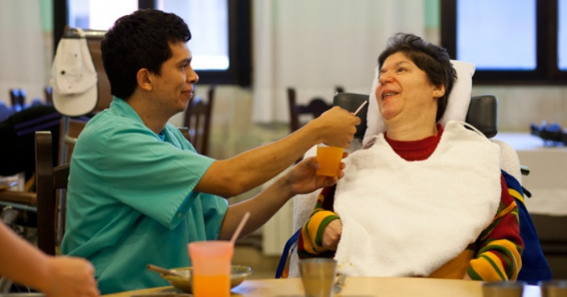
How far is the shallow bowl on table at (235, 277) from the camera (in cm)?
442.2
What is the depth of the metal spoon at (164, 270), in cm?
438.0
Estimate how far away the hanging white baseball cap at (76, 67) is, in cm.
626.7
